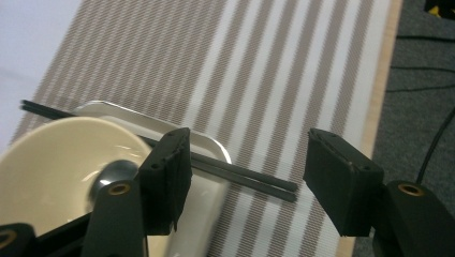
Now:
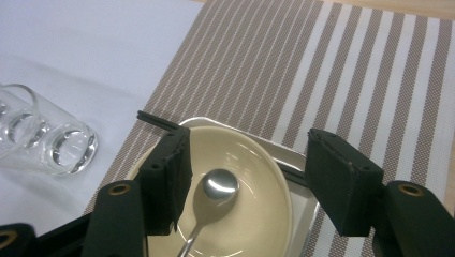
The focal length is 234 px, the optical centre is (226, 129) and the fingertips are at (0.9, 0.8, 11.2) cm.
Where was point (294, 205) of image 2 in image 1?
[201, 190]
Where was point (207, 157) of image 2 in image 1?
[107, 148]
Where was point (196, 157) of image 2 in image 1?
[96, 149]
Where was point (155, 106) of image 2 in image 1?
[48, 92]
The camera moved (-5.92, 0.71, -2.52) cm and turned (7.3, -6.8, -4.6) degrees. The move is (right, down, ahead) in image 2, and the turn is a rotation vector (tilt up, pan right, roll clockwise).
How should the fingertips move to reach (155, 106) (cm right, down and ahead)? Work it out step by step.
In image 1: (48, 92)
Lens distortion: small
With the camera's turn undone = (48, 92) rotated by (-7.3, 6.8, 4.6) degrees = (93, 112)
Shift in x = 93 - 155 = -62 px
Pixels from centre = 93 - 226 = -133 px
Depth = (focal length * move right - pixels from centre * move ahead) / shift = (234 * (-5.92) - (-133) * (-2.52)) / (-62) = (-1385.28 - 335.16) / (-62) = -1720.44 / (-62) = 27.7 cm
Right of the camera = (x - centre x) * depth / focal length = (155 - 226) * 27.7 / 234 = -8.4 cm
Down from the camera = (y - centre y) * depth / focal length = (106 - 129) * 27.7 / 234 = -2.7 cm
From the fingertips = (right, down, depth) - fingertips = (-8.4, -2.7, 27.7) - (0.9, 0.8, 11.2) = (-9.3, -3.5, 16.5) cm
Would the fingertips close on that exact spot? no
